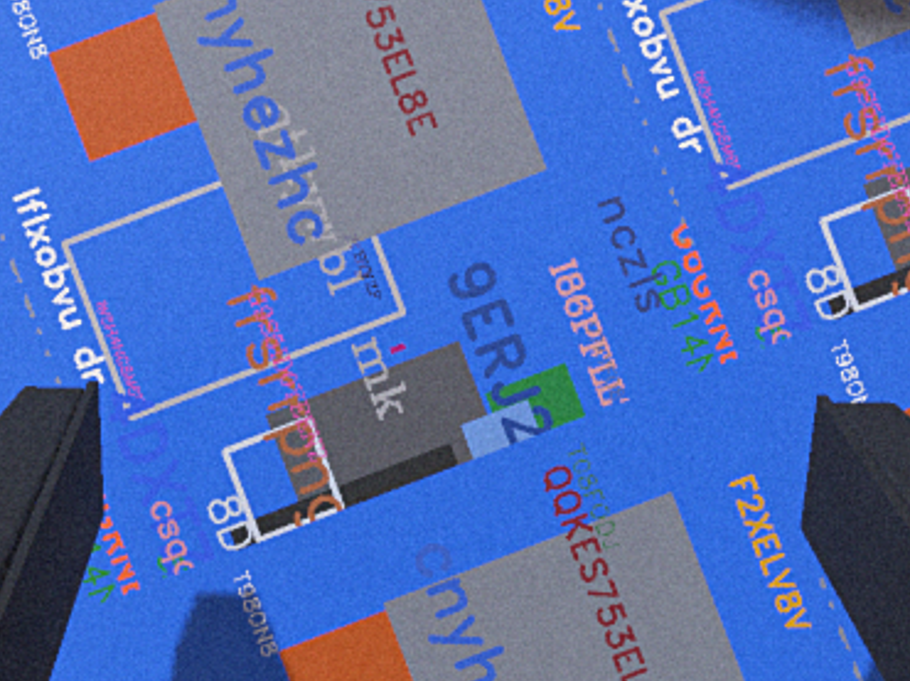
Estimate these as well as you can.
(1) For the fingers to point straight at the box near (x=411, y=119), how much horizontal and vertical travel is needed?
Solution: 0.004 metres to the left and 0.026 metres up
(2) From the fingertips, how far forward (along the gripper axis) is the box?
Solution: 0.027 metres
